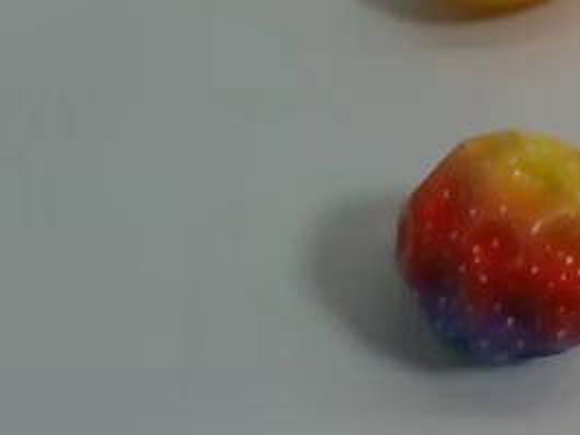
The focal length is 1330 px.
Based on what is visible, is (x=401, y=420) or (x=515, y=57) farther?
(x=515, y=57)

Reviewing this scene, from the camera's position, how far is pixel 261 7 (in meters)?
0.530

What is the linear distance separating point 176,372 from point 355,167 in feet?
0.346

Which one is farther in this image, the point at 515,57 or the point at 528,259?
the point at 515,57

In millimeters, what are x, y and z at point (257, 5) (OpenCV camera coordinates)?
(-13, -85, 531)

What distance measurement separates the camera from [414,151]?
0.486 m

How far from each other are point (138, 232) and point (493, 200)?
0.422 feet

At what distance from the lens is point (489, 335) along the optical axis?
0.406 metres

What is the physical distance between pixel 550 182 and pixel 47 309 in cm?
16.6

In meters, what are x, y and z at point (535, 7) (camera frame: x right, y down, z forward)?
(0.094, -0.082, 0.532)

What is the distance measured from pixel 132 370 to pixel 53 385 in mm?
26

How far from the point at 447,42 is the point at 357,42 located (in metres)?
0.034

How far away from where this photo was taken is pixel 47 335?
0.434m

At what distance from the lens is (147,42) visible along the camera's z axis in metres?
0.517

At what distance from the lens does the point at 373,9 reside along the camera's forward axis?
20.87 inches

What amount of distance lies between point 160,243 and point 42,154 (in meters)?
0.061

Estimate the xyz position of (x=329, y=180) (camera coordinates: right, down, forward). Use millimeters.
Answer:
(14, -13, 477)

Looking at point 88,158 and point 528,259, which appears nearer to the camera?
point 528,259

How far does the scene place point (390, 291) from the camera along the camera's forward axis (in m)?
0.449

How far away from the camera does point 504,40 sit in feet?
1.710

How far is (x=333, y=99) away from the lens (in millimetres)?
501
